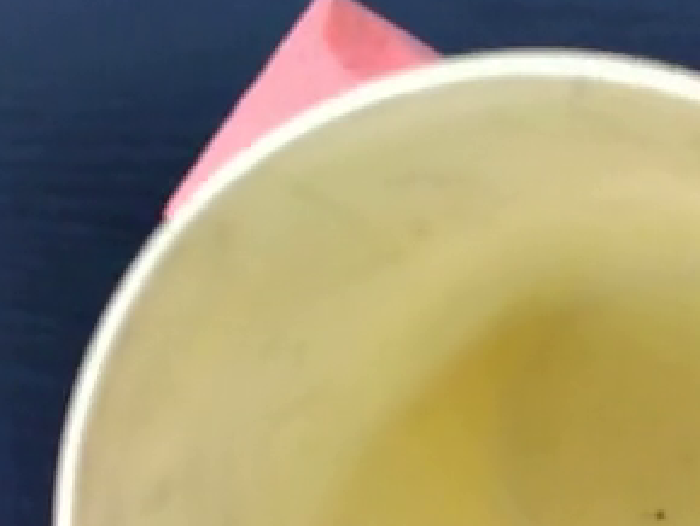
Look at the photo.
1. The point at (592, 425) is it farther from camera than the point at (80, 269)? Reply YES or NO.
NO.
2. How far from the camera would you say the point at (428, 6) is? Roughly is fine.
8 in.
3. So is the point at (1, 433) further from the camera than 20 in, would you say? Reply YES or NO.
NO.
